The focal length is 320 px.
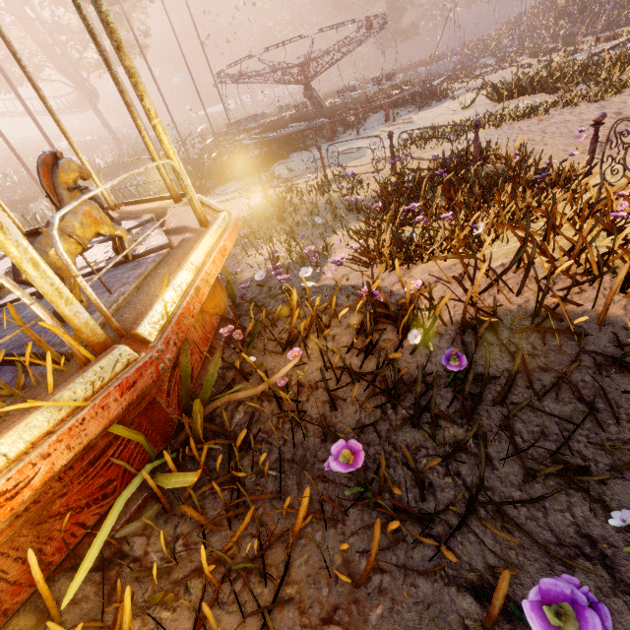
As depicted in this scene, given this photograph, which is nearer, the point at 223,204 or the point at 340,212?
the point at 340,212

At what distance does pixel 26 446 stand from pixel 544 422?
245cm

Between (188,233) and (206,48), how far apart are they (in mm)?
74751

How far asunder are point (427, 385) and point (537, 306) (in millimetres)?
978

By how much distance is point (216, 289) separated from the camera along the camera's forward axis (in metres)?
3.42

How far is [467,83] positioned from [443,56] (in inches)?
1156

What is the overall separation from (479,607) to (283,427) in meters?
1.42

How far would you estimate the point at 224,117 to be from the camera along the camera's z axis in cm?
5603

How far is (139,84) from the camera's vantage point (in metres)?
2.54

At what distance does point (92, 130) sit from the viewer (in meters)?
52.2

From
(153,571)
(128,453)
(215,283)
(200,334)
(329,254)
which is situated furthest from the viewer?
(329,254)

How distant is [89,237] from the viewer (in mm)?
2350

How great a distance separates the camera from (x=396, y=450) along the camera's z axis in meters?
1.90

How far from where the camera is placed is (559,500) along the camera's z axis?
4.84ft

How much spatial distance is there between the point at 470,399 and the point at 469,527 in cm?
75

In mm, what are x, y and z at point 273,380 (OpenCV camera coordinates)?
(-312, 488, 2348)

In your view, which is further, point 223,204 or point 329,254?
point 223,204

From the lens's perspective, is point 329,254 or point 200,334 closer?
point 200,334

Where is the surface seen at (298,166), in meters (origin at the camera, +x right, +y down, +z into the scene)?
(-0.62, -5.69, 12.10)

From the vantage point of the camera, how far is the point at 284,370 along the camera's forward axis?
7.55 ft

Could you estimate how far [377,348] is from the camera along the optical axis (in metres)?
2.44

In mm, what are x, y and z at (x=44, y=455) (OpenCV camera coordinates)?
(-1066, 553, 1242)

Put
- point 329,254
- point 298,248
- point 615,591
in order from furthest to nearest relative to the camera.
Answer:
point 298,248 → point 329,254 → point 615,591
